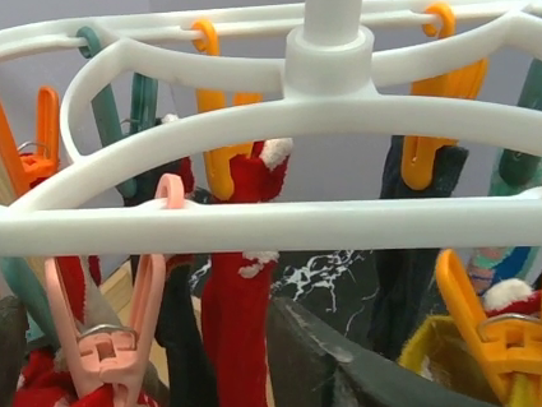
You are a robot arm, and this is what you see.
<question>Compute the depth of the spot at pixel column 36, row 10 in camera coordinates. Report lengths in centimeters. Tell me briefly.</question>
<answer>Looks like 58.7 centimeters.</answer>
<question>What is the Euclidean distance between the spot at pixel column 36, row 10 and the spot at pixel column 264, row 19, in centimeters? Answer in a sentence.</question>
<answer>I get 47.0 centimeters.</answer>
<question>Can you tell how far the spot at pixel column 515, row 21 is from the camera, in centimeters? Tell me briefly.</question>
<answer>Maybe 18.7 centimeters.</answer>
<question>For this image, determine the depth of the spot at pixel column 157, row 146. Report lengths in centimeters. Answer in a sentence.</question>
<answer>It's about 14.6 centimeters away.</answer>
